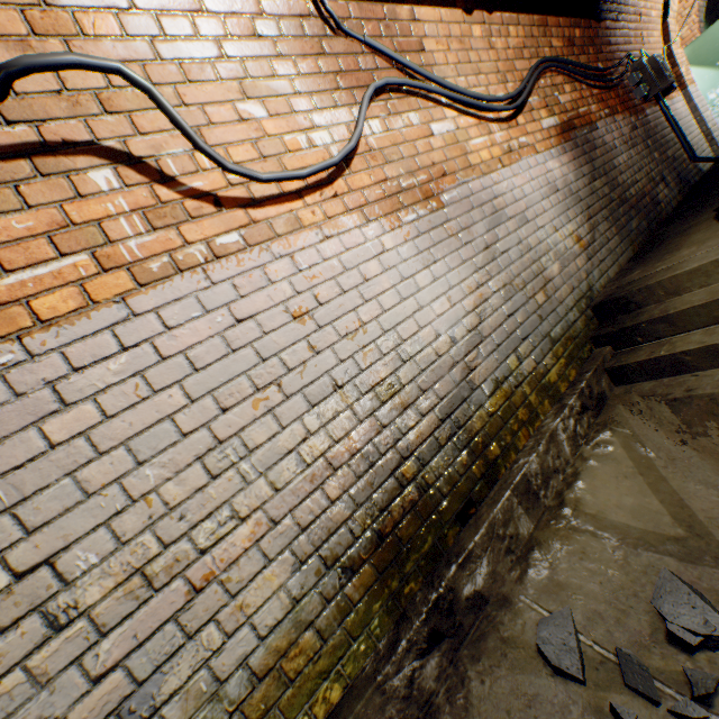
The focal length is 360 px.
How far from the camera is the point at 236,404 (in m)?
1.40

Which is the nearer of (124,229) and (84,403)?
(84,403)

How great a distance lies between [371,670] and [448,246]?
2.14 meters

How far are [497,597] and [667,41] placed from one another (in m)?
9.18

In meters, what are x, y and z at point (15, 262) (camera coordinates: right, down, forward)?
(-1.11, -0.31, 1.16)

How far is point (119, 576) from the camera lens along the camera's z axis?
3.64ft

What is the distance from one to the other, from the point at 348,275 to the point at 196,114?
96 cm

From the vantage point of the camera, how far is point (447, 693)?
4.43ft

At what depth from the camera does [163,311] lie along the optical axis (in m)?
1.35

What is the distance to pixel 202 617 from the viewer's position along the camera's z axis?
3.88ft

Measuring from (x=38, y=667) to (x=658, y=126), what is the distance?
7.89m

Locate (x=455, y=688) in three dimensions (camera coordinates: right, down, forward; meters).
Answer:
(0.36, 1.24, 1.35)

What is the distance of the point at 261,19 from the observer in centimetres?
178

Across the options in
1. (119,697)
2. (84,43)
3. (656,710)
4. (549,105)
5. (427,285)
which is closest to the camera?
(119,697)

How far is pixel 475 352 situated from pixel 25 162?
2137mm

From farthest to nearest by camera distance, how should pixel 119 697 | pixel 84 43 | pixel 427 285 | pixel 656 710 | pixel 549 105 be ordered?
pixel 549 105, pixel 427 285, pixel 84 43, pixel 656 710, pixel 119 697

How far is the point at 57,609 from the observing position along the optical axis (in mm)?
1026

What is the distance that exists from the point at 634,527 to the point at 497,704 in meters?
1.00

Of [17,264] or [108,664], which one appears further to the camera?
[17,264]

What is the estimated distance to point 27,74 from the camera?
1081 mm

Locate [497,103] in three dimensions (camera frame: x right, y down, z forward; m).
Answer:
(1.13, -2.10, 2.95)

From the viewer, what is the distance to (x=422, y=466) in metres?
1.75

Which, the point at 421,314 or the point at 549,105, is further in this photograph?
the point at 549,105
